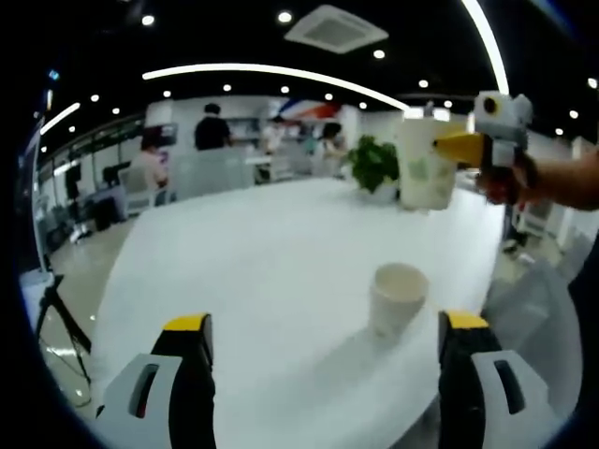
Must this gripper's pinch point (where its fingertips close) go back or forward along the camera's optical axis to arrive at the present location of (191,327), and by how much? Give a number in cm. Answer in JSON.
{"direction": "back", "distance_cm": 4.5}

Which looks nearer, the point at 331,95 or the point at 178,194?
the point at 178,194

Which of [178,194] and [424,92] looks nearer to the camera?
[178,194]

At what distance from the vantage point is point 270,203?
33.17 inches

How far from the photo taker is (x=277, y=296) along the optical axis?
0.339 m

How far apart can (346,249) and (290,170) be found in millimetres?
2507

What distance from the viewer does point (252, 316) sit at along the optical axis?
289mm

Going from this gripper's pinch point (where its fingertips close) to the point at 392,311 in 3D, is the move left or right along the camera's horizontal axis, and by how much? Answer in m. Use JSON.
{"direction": "right", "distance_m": 0.083}

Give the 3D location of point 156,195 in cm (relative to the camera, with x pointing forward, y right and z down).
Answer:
(154.4, -170.8, -36.0)

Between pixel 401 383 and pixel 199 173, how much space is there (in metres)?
1.203

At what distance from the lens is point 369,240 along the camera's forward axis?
0.549m

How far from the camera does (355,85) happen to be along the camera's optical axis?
3732 mm

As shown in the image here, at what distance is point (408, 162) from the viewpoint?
15.3 centimetres

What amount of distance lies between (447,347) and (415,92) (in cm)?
576.3

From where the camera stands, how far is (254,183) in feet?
9.265

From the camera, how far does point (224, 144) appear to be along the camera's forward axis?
203.4 centimetres

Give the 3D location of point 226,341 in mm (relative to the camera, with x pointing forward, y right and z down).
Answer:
(236, -138, 164)

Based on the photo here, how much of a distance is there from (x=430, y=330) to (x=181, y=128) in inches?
213.99

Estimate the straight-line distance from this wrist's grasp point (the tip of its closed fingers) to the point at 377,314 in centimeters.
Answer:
13.0

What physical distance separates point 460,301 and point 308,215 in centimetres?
55.7

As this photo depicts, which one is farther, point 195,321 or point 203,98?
point 203,98

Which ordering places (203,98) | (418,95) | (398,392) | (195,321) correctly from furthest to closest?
(418,95) > (203,98) > (398,392) > (195,321)

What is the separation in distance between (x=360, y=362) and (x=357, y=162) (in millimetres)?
770

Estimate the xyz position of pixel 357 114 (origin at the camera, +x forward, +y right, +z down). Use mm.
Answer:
(6011, 1318, -4020)

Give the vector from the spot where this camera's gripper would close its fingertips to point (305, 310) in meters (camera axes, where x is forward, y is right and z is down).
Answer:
(0.188, -0.021, 0.081)

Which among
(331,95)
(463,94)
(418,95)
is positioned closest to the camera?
(463,94)

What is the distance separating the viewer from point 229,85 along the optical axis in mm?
3604
